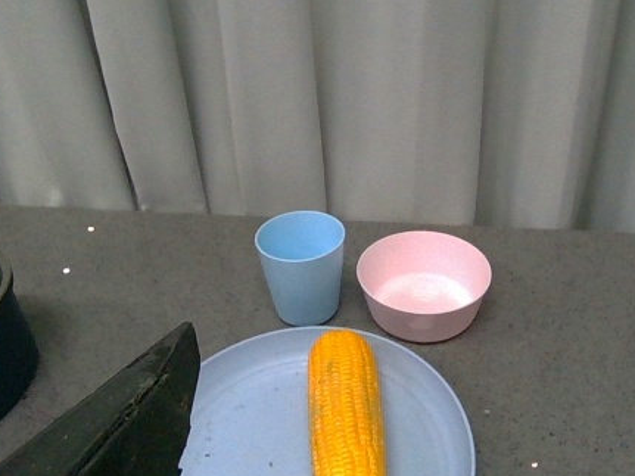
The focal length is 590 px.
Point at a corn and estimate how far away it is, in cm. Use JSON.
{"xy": [346, 438], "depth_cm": 37.0}
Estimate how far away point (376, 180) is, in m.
0.665
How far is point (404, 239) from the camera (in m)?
0.579
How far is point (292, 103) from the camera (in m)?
0.612
